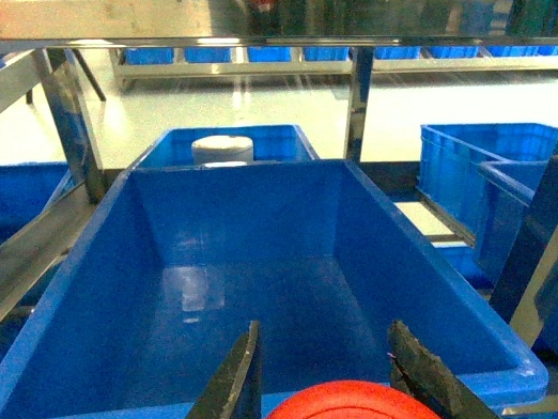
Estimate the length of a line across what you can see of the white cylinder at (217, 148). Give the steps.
Real size ≈ 13.8 cm
Edge pixels: (191, 150), (252, 147)
Size in the image = √((252 − 191)² + (150 − 147)²) = 61 px
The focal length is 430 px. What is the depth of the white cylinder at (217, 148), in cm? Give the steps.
Distance from the camera = focal length × real size / size in the image = 430 × 13.8 / 61 = 97.3 cm
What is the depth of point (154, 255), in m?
0.691
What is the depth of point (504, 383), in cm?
26.8
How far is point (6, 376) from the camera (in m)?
0.273
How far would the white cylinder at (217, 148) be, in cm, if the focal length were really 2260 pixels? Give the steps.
Distance from the camera = focal length × real size / size in the image = 2260 × 13.8 / 61 = 511.3 cm
